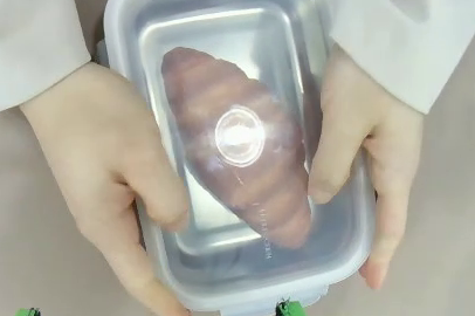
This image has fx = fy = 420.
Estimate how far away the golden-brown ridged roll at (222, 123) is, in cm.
26.0
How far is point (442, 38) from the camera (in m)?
0.167
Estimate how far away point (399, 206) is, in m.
0.214
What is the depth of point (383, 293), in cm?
31.3
